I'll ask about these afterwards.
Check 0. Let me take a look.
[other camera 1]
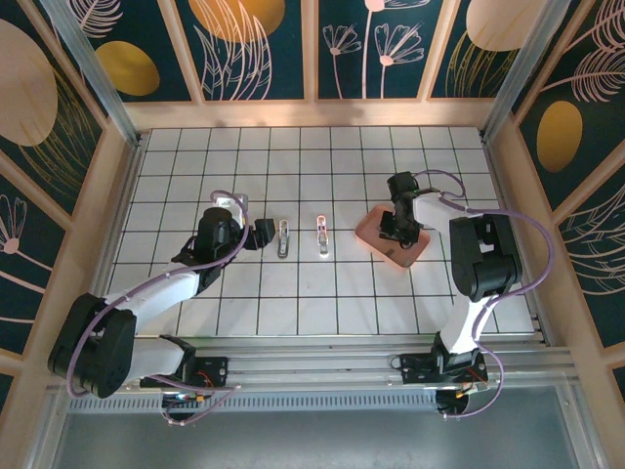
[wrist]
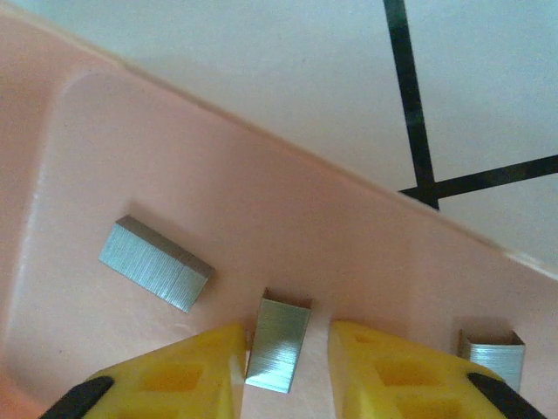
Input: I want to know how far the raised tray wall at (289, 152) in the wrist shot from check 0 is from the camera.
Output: 79mm
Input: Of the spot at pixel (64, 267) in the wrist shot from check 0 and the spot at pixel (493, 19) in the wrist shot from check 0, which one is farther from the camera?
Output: the spot at pixel (64, 267) in the wrist shot from check 0
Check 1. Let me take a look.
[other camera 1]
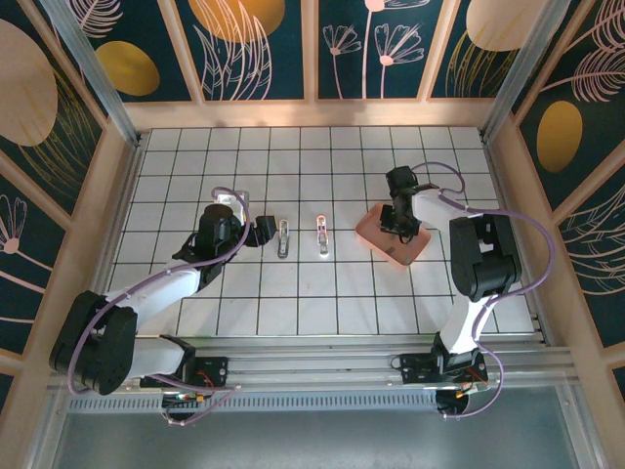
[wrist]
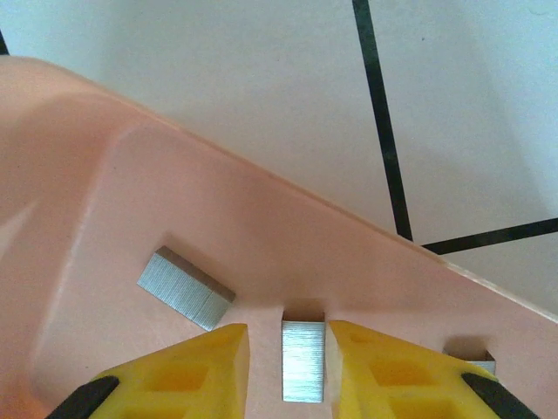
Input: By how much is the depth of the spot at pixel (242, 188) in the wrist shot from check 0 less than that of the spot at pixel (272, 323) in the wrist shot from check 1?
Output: 23mm
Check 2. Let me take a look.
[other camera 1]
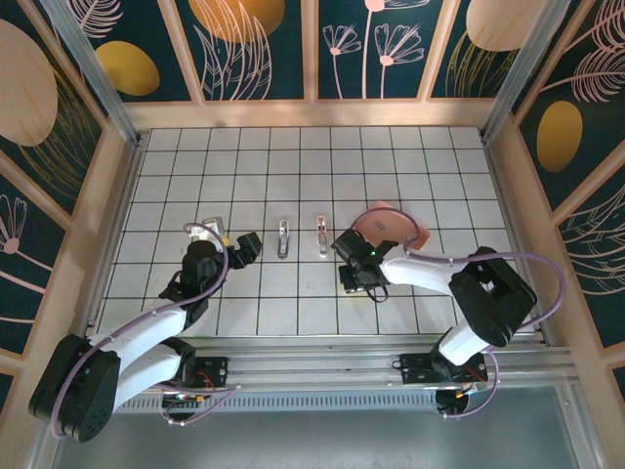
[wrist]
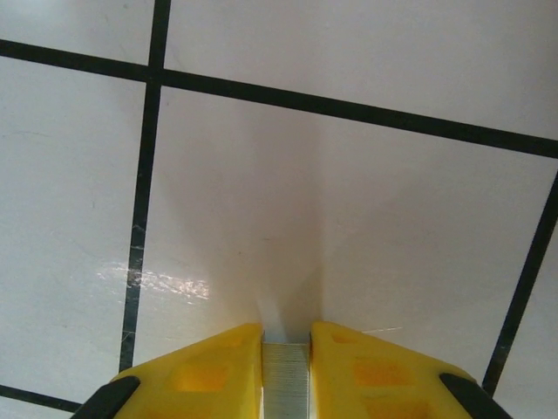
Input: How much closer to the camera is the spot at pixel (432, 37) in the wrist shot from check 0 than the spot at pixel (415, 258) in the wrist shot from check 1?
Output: 28mm
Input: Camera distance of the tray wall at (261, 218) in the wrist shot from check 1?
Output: 99mm
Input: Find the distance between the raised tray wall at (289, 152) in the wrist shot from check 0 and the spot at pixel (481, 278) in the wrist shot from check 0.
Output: 55mm
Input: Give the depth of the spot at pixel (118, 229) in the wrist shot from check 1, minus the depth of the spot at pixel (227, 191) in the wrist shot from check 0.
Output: 21mm
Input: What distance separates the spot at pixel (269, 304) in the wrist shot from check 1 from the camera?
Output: 105mm
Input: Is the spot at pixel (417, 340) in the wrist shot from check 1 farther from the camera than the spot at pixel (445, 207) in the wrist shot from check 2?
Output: yes
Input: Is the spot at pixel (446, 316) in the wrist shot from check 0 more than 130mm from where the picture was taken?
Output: no
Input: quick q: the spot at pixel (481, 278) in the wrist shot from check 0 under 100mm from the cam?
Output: yes
